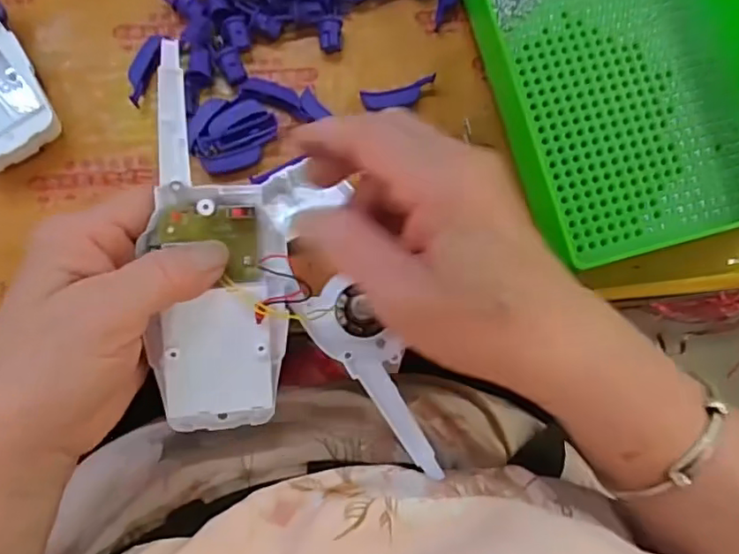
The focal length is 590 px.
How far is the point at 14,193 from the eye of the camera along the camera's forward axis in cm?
30.9

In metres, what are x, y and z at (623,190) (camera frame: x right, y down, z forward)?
(0.141, -0.048, 0.326)

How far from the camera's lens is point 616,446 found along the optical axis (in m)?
0.23

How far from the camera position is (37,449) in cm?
21.2

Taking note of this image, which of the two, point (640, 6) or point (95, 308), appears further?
point (640, 6)

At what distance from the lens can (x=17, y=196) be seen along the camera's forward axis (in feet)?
1.01

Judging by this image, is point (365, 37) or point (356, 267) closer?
point (356, 267)

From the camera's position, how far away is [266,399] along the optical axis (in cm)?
26.6

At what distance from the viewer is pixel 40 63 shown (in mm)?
319

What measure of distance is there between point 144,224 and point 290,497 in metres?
0.13

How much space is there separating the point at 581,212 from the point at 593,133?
0.05 m

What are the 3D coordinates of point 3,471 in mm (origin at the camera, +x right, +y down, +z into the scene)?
(-129, 69, 206)

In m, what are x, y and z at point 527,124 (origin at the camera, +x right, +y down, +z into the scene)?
(0.080, -0.077, 0.298)

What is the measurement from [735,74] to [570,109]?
97mm

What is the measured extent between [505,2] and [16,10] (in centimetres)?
27.3

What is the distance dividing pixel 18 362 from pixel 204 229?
0.298ft

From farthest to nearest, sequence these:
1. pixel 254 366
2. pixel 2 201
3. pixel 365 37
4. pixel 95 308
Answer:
pixel 365 37
pixel 2 201
pixel 254 366
pixel 95 308

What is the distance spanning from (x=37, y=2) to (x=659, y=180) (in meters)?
0.36

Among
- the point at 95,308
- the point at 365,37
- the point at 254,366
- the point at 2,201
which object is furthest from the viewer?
the point at 365,37

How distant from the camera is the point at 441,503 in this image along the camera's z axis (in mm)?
231

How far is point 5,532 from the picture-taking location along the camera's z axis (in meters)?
0.22

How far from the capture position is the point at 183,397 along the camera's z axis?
10.10 inches

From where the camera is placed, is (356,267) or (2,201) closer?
(356,267)
